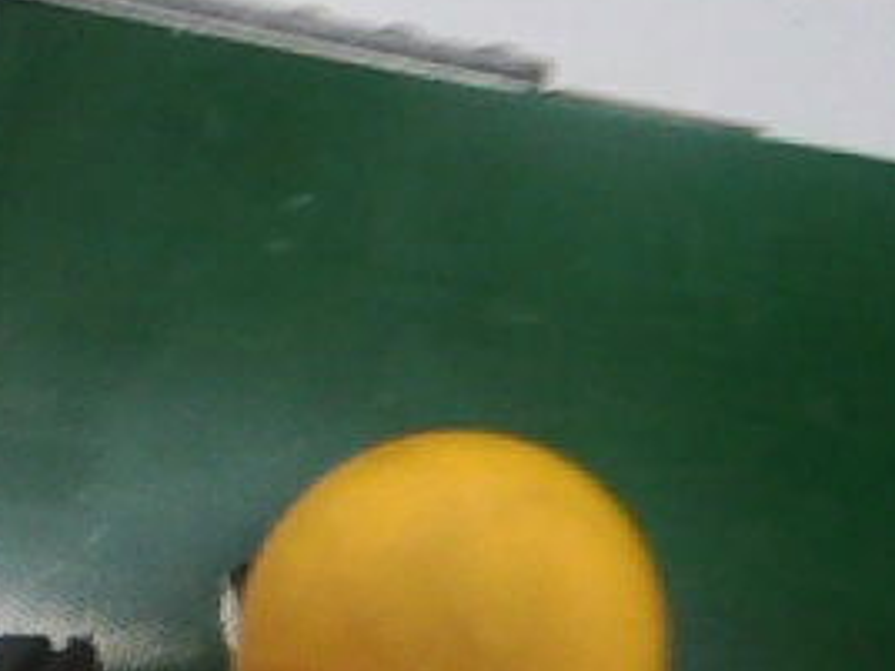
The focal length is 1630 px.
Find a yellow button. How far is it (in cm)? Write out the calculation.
Location: (455, 605)
Endpoints: (238, 654), (666, 654)
Span in the image = 666 - 238 = 428 px
True span ≈ 4.2 cm
Depth = focal length × true span / span in the image = 1630 × 4.2 / 428 = 16.0 cm
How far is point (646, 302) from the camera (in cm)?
22.7
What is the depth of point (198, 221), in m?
0.218
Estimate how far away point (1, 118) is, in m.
0.215
